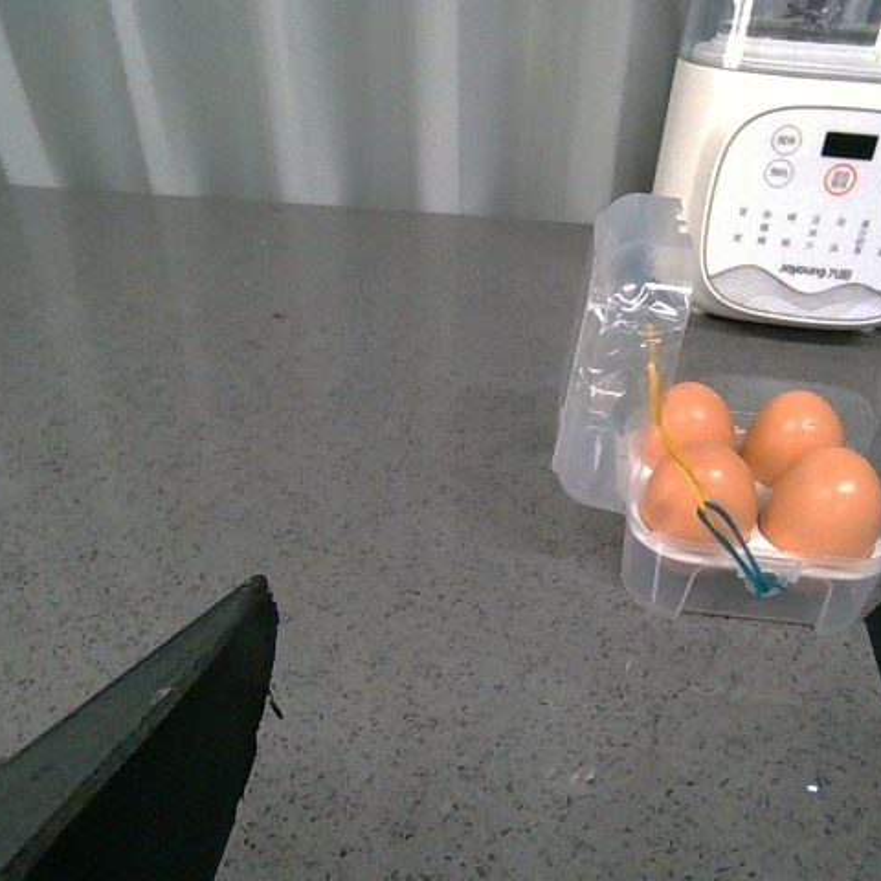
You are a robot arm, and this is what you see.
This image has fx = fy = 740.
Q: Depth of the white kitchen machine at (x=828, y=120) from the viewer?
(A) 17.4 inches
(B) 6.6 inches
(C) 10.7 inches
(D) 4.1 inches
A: (A)
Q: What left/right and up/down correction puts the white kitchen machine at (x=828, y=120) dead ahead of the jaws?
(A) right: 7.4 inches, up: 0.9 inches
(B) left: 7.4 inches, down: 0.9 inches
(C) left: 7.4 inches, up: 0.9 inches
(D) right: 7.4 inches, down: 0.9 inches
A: (A)
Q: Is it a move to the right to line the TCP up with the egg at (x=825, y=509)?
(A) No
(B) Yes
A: (B)
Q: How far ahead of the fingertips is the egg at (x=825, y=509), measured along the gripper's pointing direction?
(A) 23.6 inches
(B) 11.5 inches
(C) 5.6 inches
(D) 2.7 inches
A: (C)
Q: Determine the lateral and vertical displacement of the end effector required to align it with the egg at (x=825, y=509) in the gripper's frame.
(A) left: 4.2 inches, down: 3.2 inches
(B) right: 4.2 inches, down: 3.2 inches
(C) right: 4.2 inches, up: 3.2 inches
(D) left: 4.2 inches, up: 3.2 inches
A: (B)
